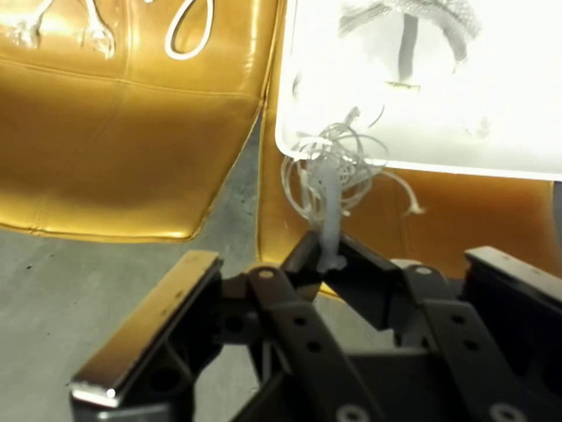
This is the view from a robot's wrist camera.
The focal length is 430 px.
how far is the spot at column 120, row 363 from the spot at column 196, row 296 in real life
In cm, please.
2.7cm
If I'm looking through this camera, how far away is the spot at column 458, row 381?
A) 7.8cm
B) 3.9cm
A
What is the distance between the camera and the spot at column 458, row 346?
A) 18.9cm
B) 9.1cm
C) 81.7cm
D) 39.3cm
B
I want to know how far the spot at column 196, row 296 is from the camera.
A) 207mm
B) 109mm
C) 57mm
B
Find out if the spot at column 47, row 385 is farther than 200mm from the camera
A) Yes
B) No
A
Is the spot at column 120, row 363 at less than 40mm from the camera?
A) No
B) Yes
A
